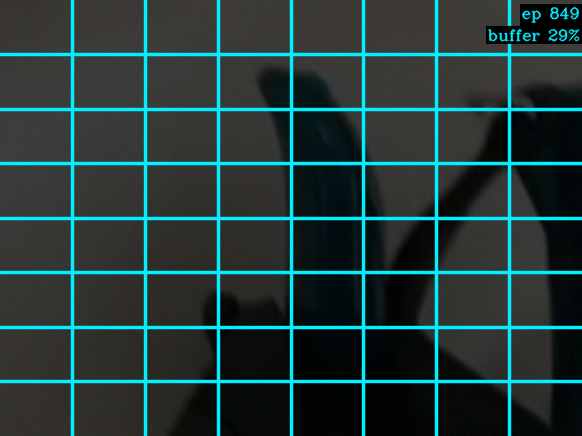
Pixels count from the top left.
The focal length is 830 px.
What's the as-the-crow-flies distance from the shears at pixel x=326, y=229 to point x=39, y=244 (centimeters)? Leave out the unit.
5.0
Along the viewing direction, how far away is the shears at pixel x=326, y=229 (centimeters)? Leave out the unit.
9.1
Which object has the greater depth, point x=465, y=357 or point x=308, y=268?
point x=465, y=357
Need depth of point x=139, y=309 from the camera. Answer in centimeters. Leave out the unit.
12.5
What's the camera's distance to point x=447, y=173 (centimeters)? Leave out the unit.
14.1
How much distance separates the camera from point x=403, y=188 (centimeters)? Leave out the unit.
13.8
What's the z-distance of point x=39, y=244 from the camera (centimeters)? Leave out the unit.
12.0
